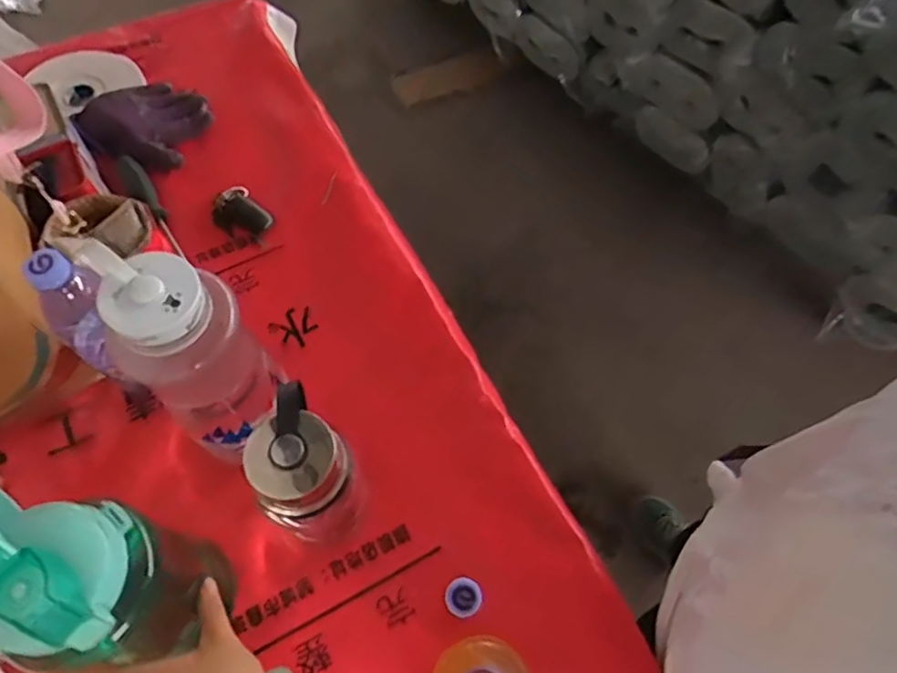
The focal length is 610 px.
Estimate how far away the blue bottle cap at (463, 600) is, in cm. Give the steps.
Edge pixels: (463, 576), (463, 619)
True size ≈ 3.8 cm
Size in the image = 619 - 576 = 43 px
Distance from the camera = focal length × true size / size in the image = 610 × 3.8 / 43 = 53.9 cm
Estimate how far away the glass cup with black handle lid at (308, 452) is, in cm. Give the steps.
Edge pixels: (261, 422), (346, 533)
True size ≈ 11.7 cm
Size in the image = √((346 - 261)² + (533 - 422)²) = 140 px
Distance from the camera = focal length × true size / size in the image = 610 × 11.7 / 140 = 51.0 cm
